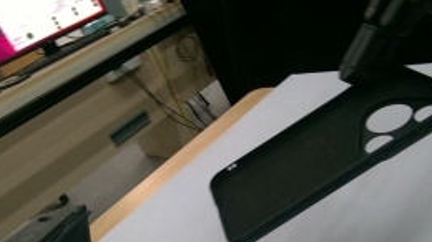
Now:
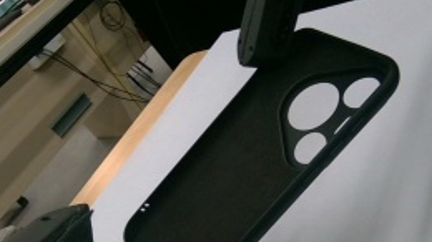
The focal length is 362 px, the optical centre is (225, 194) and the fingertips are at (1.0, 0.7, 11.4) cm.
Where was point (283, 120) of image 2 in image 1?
[362, 124]
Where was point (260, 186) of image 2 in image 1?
[332, 163]
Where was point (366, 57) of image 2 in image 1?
out of view
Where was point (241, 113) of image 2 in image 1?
[328, 115]
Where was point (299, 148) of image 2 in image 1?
[371, 144]
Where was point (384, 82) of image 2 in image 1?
out of view
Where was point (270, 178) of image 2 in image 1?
[341, 159]
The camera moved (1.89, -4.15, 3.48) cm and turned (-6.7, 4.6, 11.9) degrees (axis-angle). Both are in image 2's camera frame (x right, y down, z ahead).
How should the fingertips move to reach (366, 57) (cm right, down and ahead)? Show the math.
In image 1: out of view, so can't triangulate
Estimated depth ~ 17.4 cm
Right of the camera = (x - centre x) * depth / focal length = (366 - 225) * 17.4 / 362 = 6.8 cm
Down from the camera = (y - centre y) * depth / focal length = (57 - 194) * 17.4 / 362 = -6.6 cm
Offset = (right, down, depth) - fingertips = (6.8, -6.6, 17.4) - (1.0, 0.7, 11.4) = (5.8, -7.3, 6.0) cm
Would closing now pinch that exact spot? no
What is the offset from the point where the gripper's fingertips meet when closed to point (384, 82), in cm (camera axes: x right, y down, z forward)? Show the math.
In image 1: out of view, so can't triangulate
Estimated depth ~ 16.0 cm
Right of the camera ~ 7.1 cm
Down from the camera ~ -5.1 cm
Offset = (right, down, depth) - fingertips = (7.1, -5.1, 16.0) - (1.0, 0.7, 11.4) = (6.1, -5.8, 4.6) cm
Would closing now pinch that exact spot? no
